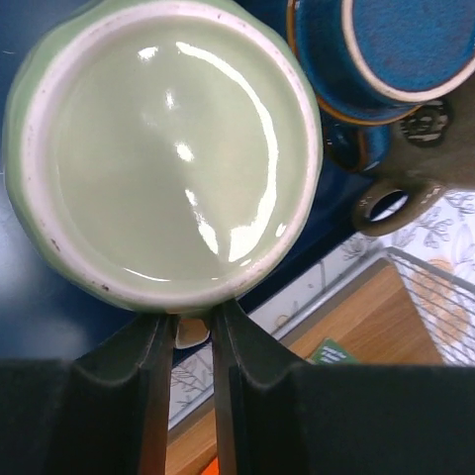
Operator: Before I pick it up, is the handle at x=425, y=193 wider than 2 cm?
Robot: yes
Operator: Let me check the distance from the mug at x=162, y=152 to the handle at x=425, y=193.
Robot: 13.0 cm
